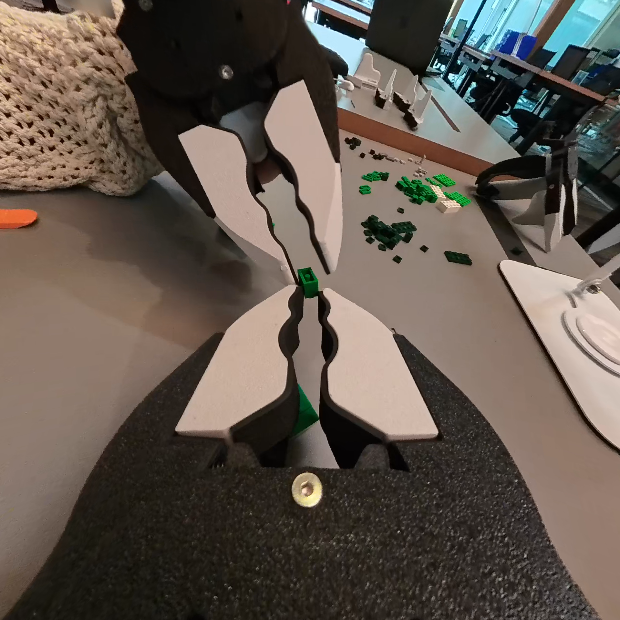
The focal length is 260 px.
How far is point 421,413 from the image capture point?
0.07 meters

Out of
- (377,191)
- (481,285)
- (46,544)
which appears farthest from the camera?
(377,191)

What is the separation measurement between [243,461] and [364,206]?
13.22 inches

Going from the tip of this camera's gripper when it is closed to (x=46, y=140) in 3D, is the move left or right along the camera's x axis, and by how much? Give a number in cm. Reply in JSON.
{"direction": "left", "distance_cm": 20.5}

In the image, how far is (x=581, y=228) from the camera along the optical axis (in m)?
2.45

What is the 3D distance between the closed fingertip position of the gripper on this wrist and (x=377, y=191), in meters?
0.30

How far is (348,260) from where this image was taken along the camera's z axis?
0.857 feet

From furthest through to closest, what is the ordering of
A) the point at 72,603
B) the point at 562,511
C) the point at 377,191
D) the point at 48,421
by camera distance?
1. the point at 377,191
2. the point at 562,511
3. the point at 48,421
4. the point at 72,603

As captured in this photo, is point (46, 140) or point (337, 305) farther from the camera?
point (46, 140)

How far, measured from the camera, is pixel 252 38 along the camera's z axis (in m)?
0.12

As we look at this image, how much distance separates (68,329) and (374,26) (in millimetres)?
1538

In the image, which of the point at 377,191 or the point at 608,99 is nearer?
the point at 377,191

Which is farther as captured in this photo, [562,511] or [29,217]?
[29,217]

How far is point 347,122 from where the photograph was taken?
0.48 meters

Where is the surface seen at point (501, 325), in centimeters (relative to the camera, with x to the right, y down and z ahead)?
(19.2, 1.5, 26.2)

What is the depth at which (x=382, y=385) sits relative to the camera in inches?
2.96

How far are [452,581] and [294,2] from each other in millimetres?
202

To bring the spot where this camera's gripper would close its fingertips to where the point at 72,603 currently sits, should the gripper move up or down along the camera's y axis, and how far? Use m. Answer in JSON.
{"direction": "down", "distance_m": 0.051}

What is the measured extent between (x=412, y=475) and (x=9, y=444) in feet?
0.57

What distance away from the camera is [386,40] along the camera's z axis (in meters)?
1.07

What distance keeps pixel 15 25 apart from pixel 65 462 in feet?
0.91

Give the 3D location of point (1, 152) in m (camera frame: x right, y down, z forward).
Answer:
(-0.231, -0.117, 0.194)

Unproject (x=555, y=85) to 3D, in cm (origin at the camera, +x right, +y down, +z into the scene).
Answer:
(202.4, -185.4, 214.4)

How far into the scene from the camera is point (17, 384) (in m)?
0.13

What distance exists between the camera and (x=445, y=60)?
446.1 cm

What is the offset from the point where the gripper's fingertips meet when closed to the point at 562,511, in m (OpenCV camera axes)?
(0.159, 0.137, 0.021)
